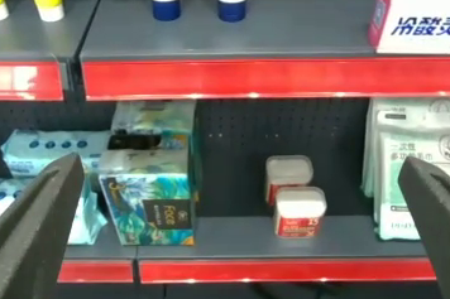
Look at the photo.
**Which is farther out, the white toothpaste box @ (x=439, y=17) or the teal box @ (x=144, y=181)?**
The teal box.

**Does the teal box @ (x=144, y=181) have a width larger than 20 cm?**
No.

